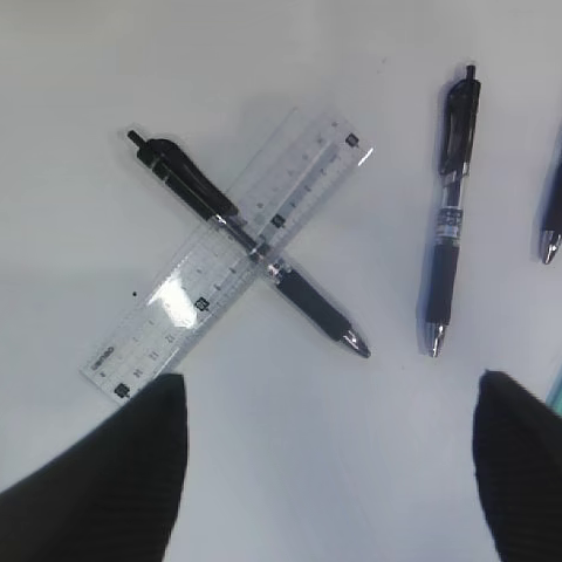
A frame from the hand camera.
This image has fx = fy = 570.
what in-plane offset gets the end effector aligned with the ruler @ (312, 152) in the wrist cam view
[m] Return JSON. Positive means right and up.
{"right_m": -0.008, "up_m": 0.024}
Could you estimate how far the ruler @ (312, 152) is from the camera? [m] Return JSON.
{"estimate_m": 0.269}
